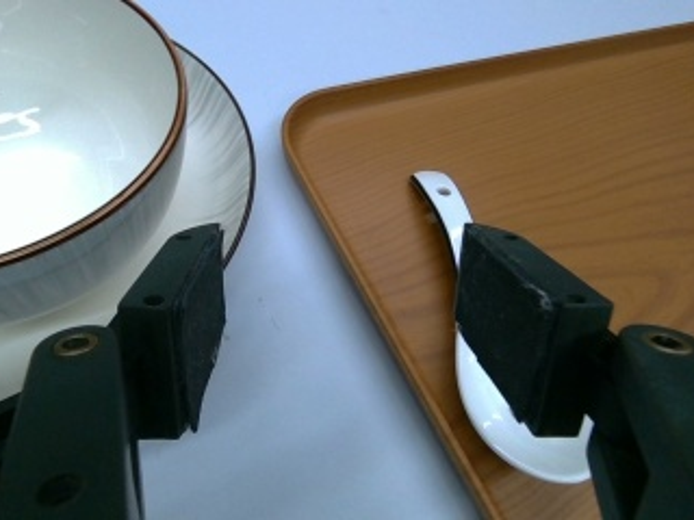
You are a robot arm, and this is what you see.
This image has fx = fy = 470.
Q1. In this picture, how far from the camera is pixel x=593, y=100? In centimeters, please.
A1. 29

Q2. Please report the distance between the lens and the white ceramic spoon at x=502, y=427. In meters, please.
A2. 0.15

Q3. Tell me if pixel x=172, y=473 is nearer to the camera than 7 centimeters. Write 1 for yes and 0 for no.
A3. 0

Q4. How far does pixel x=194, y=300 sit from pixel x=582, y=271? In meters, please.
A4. 0.18

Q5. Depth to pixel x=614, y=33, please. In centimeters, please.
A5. 34

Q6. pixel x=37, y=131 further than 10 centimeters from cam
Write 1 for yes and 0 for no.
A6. 1

